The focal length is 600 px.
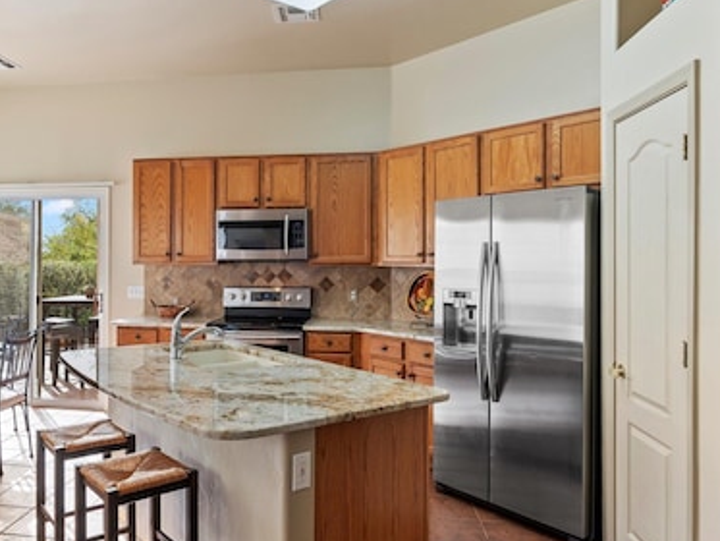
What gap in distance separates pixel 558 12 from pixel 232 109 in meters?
2.62

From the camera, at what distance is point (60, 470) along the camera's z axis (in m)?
2.25

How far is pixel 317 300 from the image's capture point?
5200mm

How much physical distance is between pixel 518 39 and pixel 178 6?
230 cm

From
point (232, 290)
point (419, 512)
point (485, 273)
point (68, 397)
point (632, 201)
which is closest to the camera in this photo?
point (419, 512)

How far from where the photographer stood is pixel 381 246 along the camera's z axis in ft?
15.8

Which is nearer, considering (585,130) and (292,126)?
(585,130)

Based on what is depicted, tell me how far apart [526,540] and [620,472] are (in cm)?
65

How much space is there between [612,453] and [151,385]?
2096mm

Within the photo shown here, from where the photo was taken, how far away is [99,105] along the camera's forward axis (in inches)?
206

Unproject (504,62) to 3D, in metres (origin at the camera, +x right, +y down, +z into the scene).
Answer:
(0.97, -1.45, 4.42)

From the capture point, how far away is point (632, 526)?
2.81 meters

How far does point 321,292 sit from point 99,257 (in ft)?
6.85

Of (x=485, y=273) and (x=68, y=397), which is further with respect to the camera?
(x=68, y=397)

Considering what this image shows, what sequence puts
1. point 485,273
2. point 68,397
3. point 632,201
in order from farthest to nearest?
point 68,397 → point 485,273 → point 632,201

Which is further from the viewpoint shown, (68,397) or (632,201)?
(68,397)

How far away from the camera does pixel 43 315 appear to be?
527cm

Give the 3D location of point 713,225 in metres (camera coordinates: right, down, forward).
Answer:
(1.13, -0.15, 2.19)

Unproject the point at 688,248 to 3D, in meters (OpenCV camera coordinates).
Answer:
(1.12, -0.08, 2.34)

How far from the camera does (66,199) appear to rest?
5265 millimetres

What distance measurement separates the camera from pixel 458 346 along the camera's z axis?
3667 millimetres

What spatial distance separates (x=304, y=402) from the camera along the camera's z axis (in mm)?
2072

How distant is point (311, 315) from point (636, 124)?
3017 millimetres
